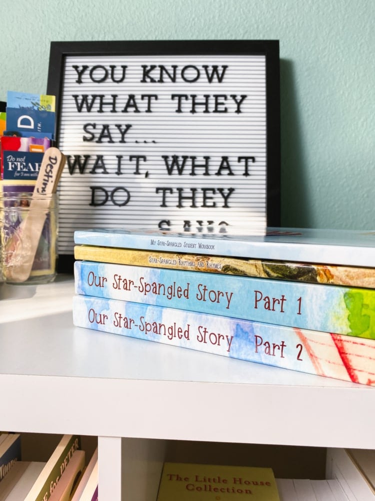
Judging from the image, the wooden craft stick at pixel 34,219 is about sixteen centimetres long.
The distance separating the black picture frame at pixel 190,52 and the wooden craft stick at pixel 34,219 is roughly twenty-eight centimetres.
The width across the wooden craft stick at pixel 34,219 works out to two centimetres.
